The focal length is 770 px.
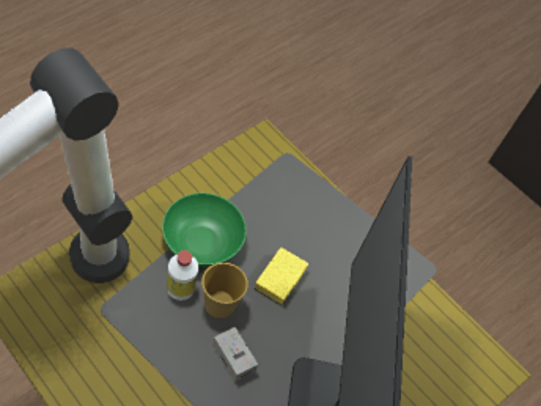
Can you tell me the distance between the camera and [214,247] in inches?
66.30

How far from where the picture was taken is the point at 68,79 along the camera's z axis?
1.122 meters

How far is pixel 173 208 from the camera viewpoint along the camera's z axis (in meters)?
1.672

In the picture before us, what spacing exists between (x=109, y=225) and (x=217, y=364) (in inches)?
14.18

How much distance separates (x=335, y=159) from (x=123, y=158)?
2.537 feet

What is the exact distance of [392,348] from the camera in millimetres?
1147

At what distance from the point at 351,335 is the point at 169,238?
17.61 inches

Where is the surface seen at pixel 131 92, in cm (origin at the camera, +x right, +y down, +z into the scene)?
(-53.1, -42.5, 289.8)

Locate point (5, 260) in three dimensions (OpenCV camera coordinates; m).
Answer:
(-0.866, 0.187, 2.422)

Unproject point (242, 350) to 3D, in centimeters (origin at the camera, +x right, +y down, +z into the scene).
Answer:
(-5.6, 29.1, 152.5)

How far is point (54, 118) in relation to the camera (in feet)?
3.714

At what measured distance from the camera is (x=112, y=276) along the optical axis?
1.586 metres

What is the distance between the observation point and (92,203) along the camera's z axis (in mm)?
1381

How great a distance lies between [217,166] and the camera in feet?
5.959

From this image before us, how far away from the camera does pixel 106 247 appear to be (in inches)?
60.35
